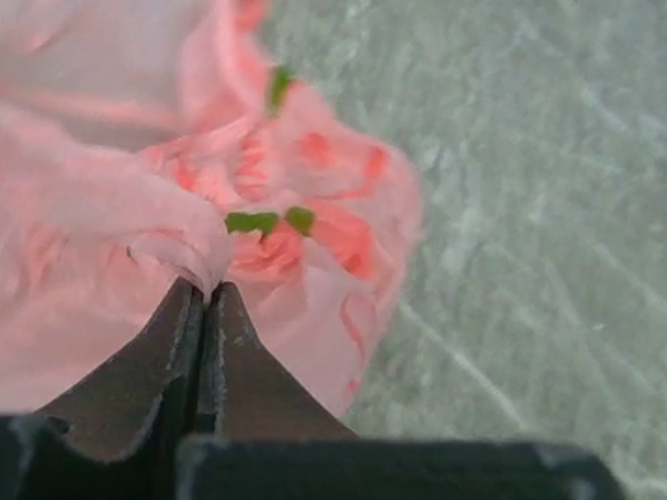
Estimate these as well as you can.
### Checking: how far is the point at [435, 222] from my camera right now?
Roughly 47.0 centimetres.

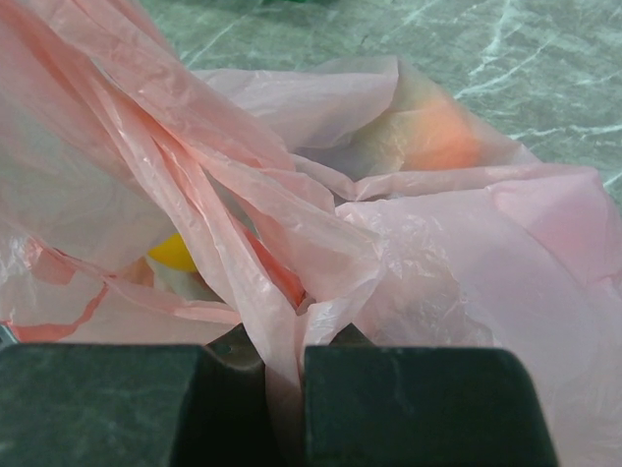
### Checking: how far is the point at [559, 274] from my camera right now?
Roughly 19.0 centimetres.

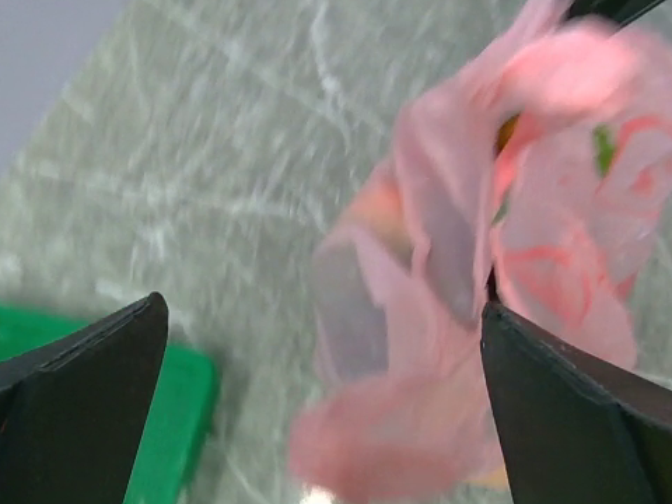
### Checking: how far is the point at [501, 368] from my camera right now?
Roughly 12.9 centimetres.

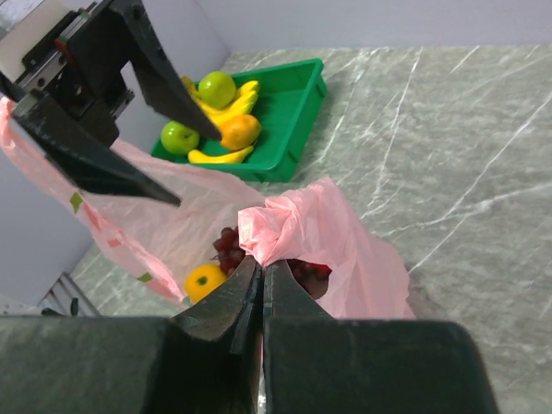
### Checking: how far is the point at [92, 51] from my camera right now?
Roughly 24.3 centimetres.

